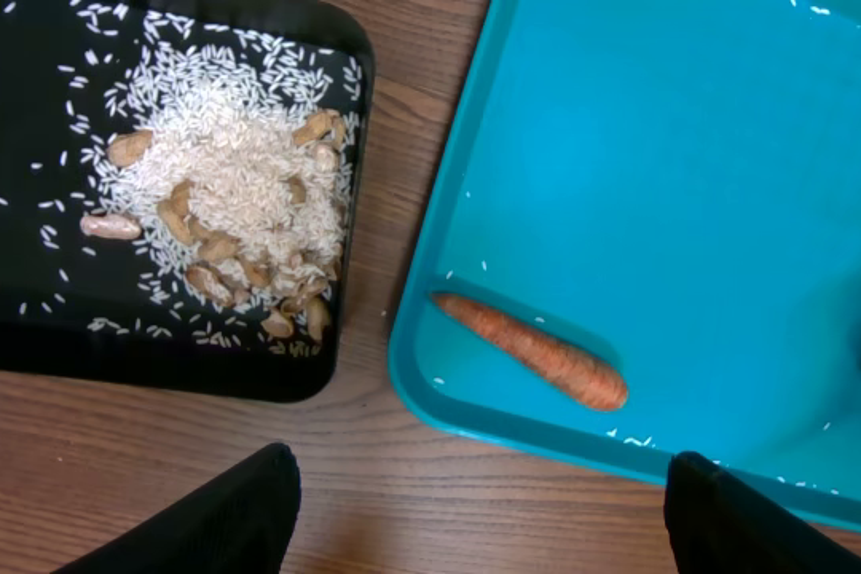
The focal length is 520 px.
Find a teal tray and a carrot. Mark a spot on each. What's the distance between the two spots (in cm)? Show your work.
Teal tray: at (715, 188), depth ≈ 29.5 cm
Carrot: at (584, 377), depth ≈ 28.7 cm
Difference in the image plane ≈ 13.1 cm
Depth difference = 29.5 − 28.7 = 0.8 cm
Distance = √(difference in the image plane² + depth difference²) = √(13.1² + 0.8²) = 13.1 cm
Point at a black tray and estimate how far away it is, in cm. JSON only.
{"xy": [34, 39], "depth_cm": 24.5}
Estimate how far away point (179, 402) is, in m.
0.292
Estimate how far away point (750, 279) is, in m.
0.309
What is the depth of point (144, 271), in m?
0.272
